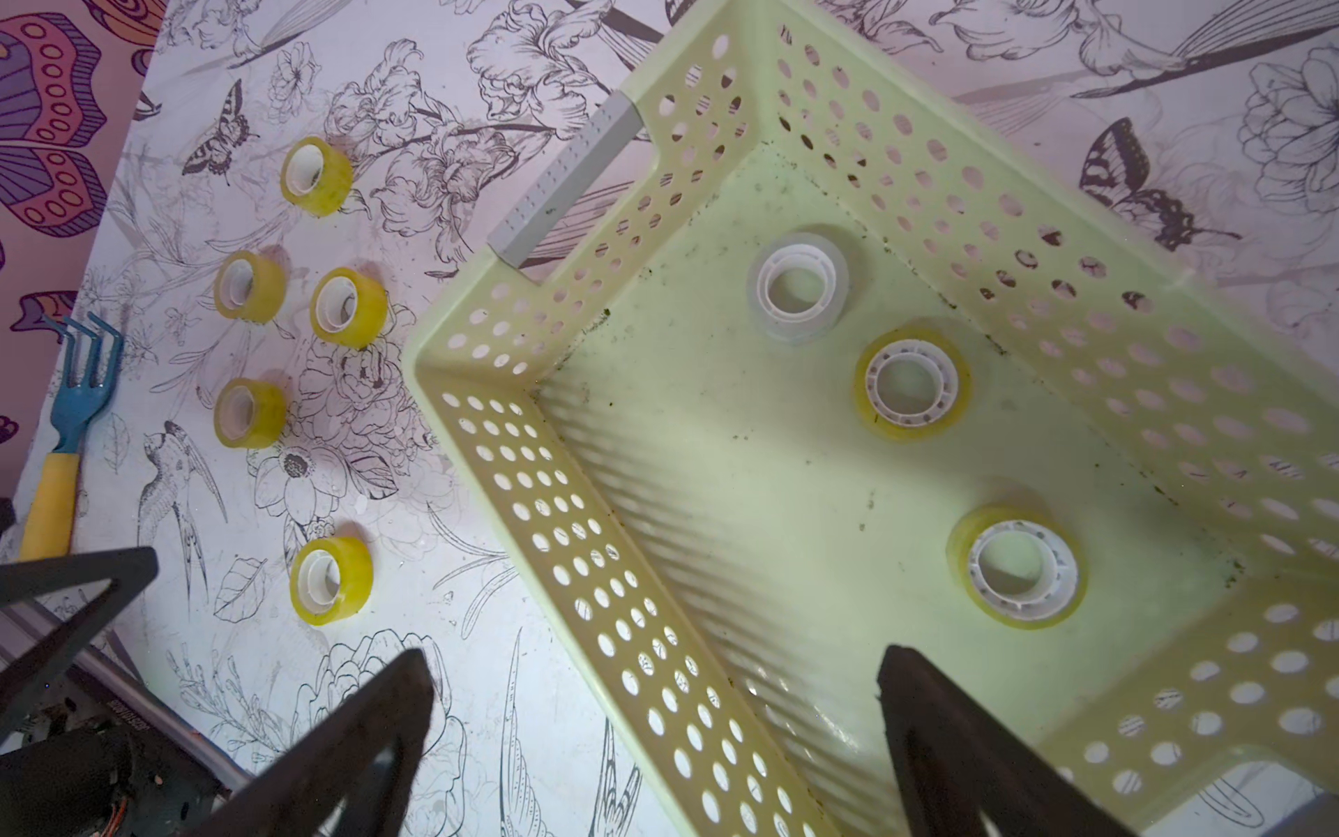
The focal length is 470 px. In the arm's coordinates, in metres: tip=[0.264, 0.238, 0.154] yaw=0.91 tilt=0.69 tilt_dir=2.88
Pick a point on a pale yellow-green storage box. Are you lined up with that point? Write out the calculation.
Pale yellow-green storage box: at (722, 533)
Going straight down, the gripper lands at: (748, 573)
Error right in the picture: about -0.012 m
Error up in the picture: about 0.017 m
Picture right, in the arm's axes = (cos(yaw), sin(yaw)) = (cos(0.91), sin(0.91)) = (0.614, 0.790)
Picture up, in the arm's axes = (-sin(yaw), cos(yaw)) = (-0.790, 0.614)
Move = error right * picture right + error up * picture up = -0.012 * (0.614, 0.790) + 0.017 * (-0.790, 0.614) = (-0.021, 0.001) m
Target = tip + move = (0.264, 0.238) + (-0.021, 0.001) = (0.243, 0.239) m
Length of the move = sqrt((-0.021)^2 + 0.001^2) = 0.021 m
Lined up (within 0.02 m)? 0.021 >= 0.02, so no
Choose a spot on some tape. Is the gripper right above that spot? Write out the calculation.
Tape: at (351, 303)
Going straight down, the gripper lands at: (748, 573)
Error right in the picture: about -0.275 m
Error up in the picture: about 0.157 m
Picture right, in the arm's axes = (cos(yaw), sin(yaw)) = (cos(0.91), sin(0.91)) = (0.614, 0.790)
Picture up, in the arm's axes = (-sin(yaw), cos(yaw)) = (-0.790, 0.614)
Move = error right * picture right + error up * picture up = -0.275 * (0.614, 0.790) + 0.157 * (-0.790, 0.614) = (-0.293, -0.121) m
Target = tip + move = (0.264, 0.238) + (-0.293, -0.121) = (-0.029, 0.117) m
Length of the move = sqrt((-0.293)^2 + (-0.121)^2) = 0.317 m
Lined up (within 0.02 m)? 0.317 >= 0.02, so no
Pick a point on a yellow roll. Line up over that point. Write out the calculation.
Yellow roll: at (332, 565)
Going straight down, the gripper lands at: (748, 573)
Error right in the picture: about -0.271 m
Error up in the picture: about -0.011 m
Picture right, in the arm's axes = (cos(yaw), sin(yaw)) = (cos(0.91), sin(0.91)) = (0.614, 0.790)
Picture up, in the arm's axes = (-sin(yaw), cos(yaw)) = (-0.790, 0.614)
Move = error right * picture right + error up * picture up = -0.271 * (0.614, 0.790) + (-0.011) * (-0.790, 0.614) = (-0.158, -0.221) m
Target = tip + move = (0.264, 0.238) + (-0.158, -0.221) = (0.106, 0.017) m
Length of the move = sqrt((-0.158)^2 + (-0.221)^2) = 0.272 m
Already lined up (within 0.02 m)? 0.272 >= 0.02, so no
